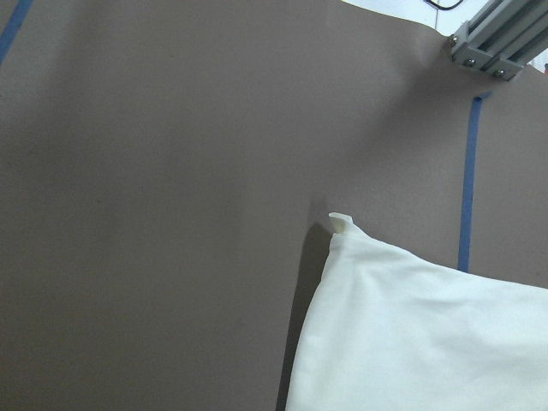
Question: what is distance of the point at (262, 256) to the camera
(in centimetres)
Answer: 29.8 centimetres

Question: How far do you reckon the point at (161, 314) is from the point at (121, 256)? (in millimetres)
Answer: 49 millimetres

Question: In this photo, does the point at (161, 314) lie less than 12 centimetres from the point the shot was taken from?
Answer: No

